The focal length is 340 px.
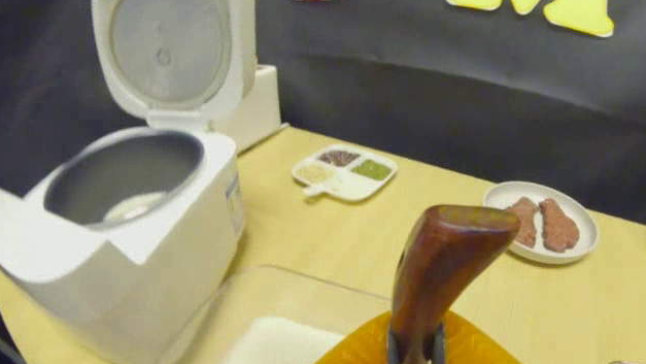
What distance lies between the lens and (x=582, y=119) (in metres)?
0.52

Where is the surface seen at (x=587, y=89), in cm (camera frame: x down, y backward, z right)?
(-22.3, -48.6, 51.8)

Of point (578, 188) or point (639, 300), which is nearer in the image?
point (639, 300)

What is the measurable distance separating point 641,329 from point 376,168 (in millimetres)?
548

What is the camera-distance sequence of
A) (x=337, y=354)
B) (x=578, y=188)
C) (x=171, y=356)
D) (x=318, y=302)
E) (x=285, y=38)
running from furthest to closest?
(x=285, y=38) > (x=578, y=188) > (x=318, y=302) > (x=171, y=356) > (x=337, y=354)

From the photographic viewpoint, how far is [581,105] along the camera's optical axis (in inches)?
19.94

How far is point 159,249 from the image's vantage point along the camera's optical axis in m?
0.24

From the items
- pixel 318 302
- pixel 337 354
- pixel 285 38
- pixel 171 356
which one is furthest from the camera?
pixel 285 38

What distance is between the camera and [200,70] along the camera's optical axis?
34.2 centimetres

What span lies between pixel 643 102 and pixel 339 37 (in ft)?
2.31

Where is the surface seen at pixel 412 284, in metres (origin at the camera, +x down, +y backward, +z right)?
(0.037, -0.098, 0.027)

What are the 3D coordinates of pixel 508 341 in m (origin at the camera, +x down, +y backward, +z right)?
(0.203, -0.282, 0.190)

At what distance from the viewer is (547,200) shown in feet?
1.61

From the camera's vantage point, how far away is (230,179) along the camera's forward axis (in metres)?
0.36

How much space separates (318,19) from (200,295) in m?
0.70

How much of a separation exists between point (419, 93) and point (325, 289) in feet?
1.69

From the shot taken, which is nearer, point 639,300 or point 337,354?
point 337,354

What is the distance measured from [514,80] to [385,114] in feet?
0.99

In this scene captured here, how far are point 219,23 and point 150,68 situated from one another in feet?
0.41

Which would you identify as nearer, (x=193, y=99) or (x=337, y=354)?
(x=337, y=354)

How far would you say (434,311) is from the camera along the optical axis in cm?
10.1

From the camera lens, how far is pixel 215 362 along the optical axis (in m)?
0.28

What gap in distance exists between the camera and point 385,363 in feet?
0.32
